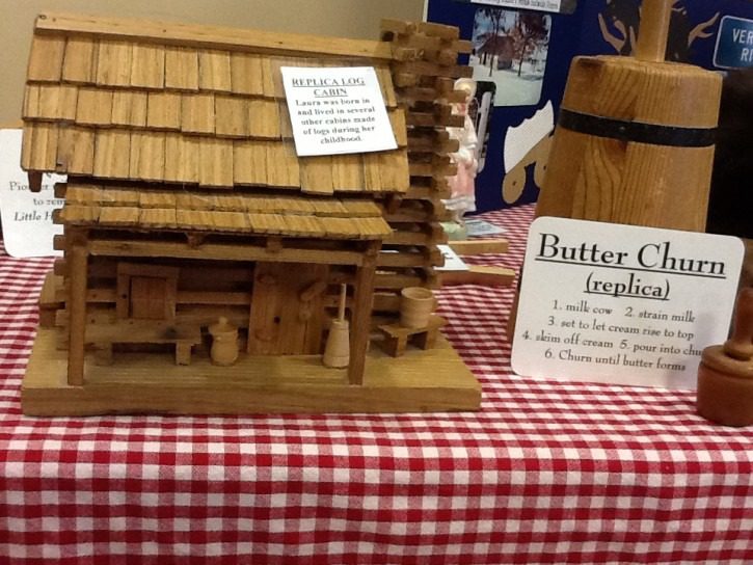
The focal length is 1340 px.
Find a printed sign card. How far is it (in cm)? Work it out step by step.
Pixel: (622, 302)
Endpoints: (518, 311), (734, 292)
Size in pixels = √((734 − 518)² + (311 − 292)²) = 217 px
Physical size ≈ 21.1 cm
Depth = focal length × physical size / size in pixels = 1340 × 21.1 / 217 = 130.3 cm
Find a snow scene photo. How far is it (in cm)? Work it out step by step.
Pixel: (511, 53)
Endpoints: (504, 9), (519, 105)
Size in pixels = √((519 − 504)² + (105 − 9)²) = 97 px
Physical size ≈ 13.0 cm
Depth = focal length × physical size / size in pixels = 1340 × 13.0 / 97 = 179.6 cm
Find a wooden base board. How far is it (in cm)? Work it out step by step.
Pixel: (248, 384)
Endpoints: (24, 384), (479, 384)
Size in pixels = 479 − 24 = 455 px
Physical size ≈ 41.4 cm
Depth = focal length × physical size / size in pixels = 1340 × 41.4 / 455 = 121.9 cm
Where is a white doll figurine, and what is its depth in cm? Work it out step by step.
Pixel: (463, 157)
Endpoints: (461, 224), (466, 79)
Size in pixels = √((466 − 461)² + (224 − 79)²) = 145 px
Physical size ≈ 18.7 cm
Depth = focal length × physical size / size in pixels = 1340 × 18.7 / 145 = 172.8 cm
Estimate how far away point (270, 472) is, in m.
1.13
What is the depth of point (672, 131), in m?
1.26
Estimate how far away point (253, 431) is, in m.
1.17
